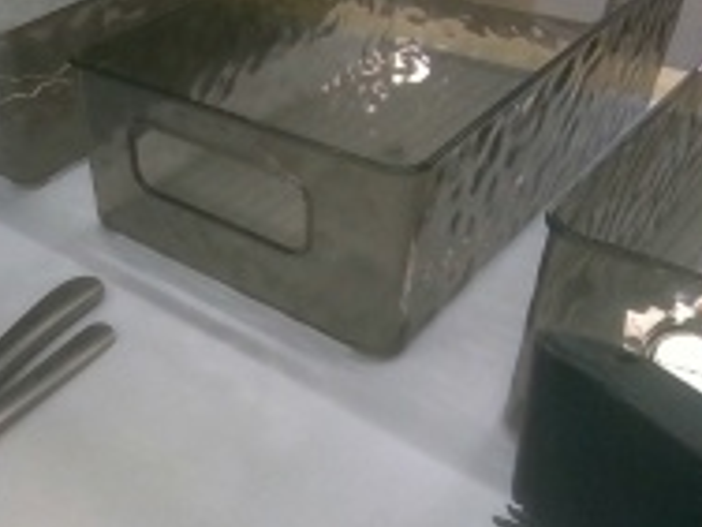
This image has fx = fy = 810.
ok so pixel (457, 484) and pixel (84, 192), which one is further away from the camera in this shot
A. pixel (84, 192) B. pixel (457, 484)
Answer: A.
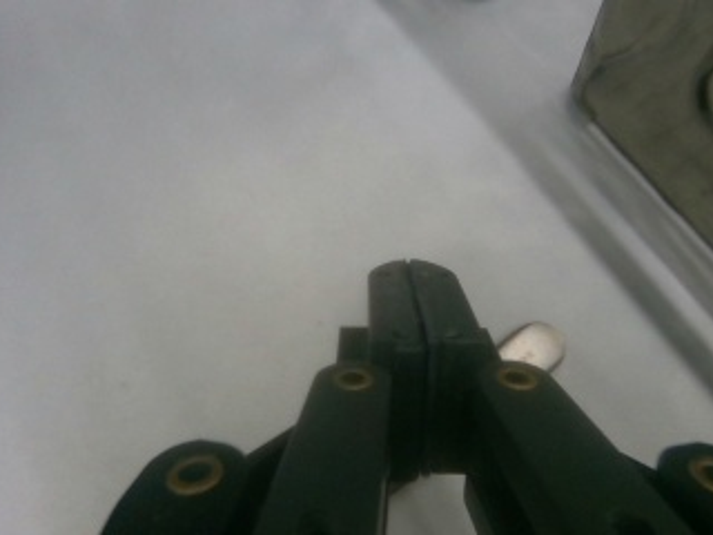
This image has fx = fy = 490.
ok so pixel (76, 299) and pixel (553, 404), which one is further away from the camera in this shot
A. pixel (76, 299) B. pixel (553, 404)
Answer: A.
